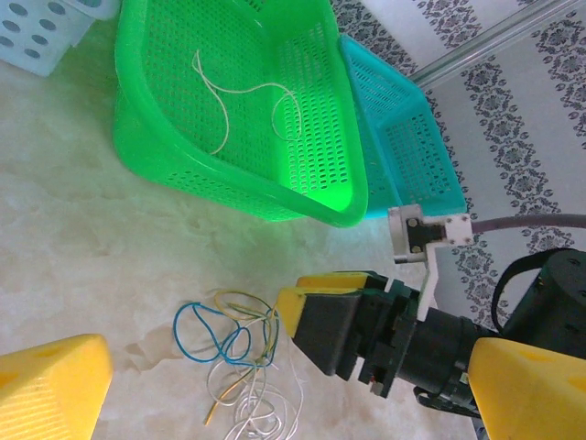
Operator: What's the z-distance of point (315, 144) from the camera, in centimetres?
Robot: 42.2
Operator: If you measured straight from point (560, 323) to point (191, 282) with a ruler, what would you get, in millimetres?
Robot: 248
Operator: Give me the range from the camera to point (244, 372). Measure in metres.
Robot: 0.309
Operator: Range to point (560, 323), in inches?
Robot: 7.2
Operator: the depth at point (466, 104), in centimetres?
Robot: 75.9
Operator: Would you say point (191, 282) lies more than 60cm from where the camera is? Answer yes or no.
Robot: no
